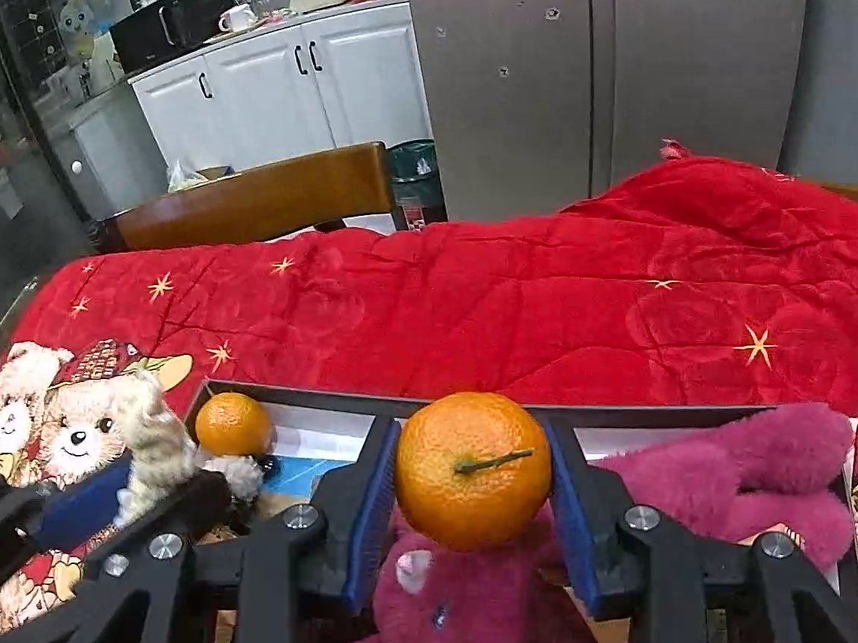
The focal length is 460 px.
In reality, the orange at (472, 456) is 3.6 cm wide.
